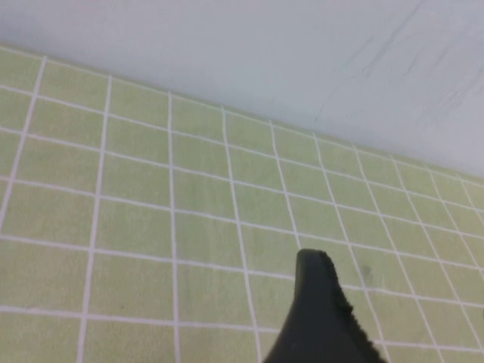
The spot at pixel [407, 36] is 11.2 cm above the work surface.
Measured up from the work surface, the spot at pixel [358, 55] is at 8.2 cm.
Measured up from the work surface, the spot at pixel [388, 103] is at 4.8 cm.
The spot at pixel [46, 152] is 0.0 cm above the work surface.
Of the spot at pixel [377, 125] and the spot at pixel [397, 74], the spot at pixel [397, 74] is higher.
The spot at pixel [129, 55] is 1.7 cm above the work surface.
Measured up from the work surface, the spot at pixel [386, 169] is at 0.0 cm.
